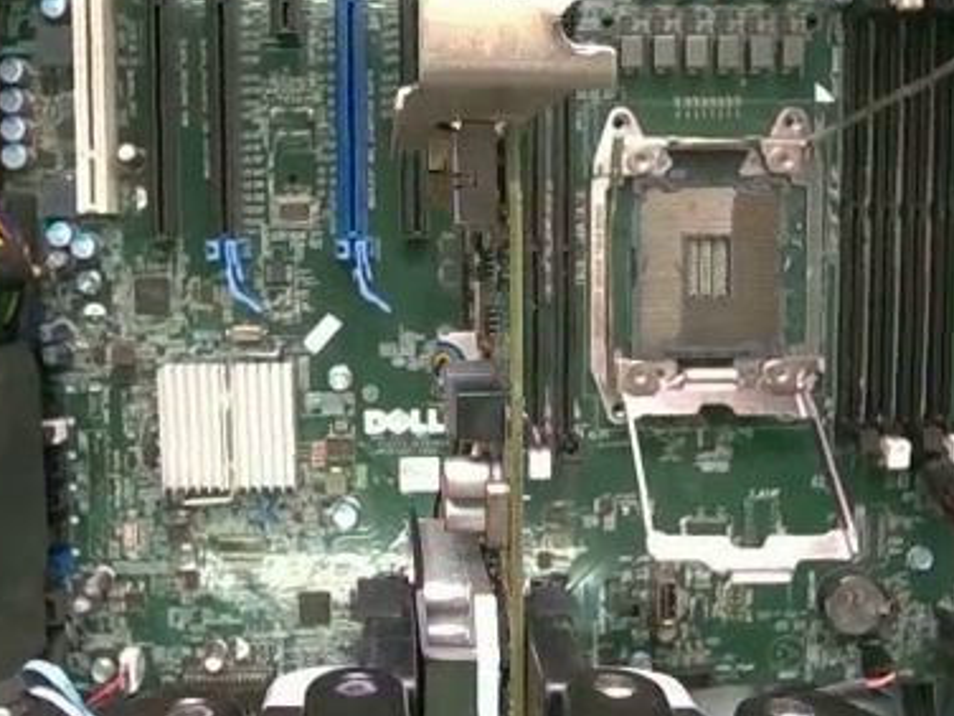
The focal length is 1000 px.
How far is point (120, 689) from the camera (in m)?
0.336
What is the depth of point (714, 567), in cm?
28.1
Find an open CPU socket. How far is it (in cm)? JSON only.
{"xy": [709, 265], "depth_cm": 32.6}
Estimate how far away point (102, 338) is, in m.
0.328
